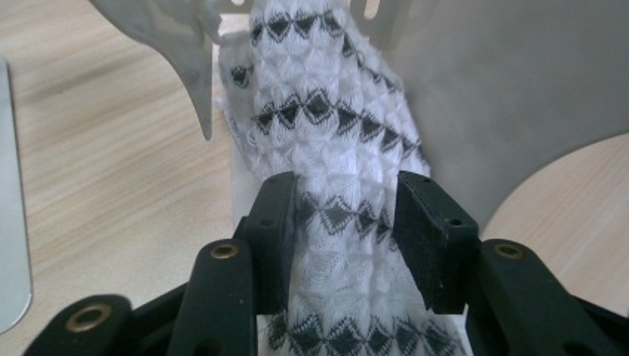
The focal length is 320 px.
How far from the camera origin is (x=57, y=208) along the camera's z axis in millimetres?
128

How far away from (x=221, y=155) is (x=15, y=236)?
8.2 cm

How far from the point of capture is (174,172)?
0.139m

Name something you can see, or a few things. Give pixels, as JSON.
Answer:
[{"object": "white knitted cloth", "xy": [327, 140]}]

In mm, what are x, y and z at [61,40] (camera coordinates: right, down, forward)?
(-132, -72, 167)

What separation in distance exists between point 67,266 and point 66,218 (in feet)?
0.064

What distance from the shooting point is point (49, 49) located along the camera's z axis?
163mm

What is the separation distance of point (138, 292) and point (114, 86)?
0.333 ft

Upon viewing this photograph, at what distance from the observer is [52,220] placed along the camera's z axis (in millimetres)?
126

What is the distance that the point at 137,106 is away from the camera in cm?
15.3

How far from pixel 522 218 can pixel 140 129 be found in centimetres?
18.0

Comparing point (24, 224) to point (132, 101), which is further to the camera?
point (132, 101)

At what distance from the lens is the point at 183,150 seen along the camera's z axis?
0.144 meters

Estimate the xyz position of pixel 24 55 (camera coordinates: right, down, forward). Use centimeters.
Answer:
(-14.5, -6.1, 16.0)

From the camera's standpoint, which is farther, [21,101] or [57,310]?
[21,101]

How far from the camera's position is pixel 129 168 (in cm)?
13.8

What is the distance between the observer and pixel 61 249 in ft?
0.397
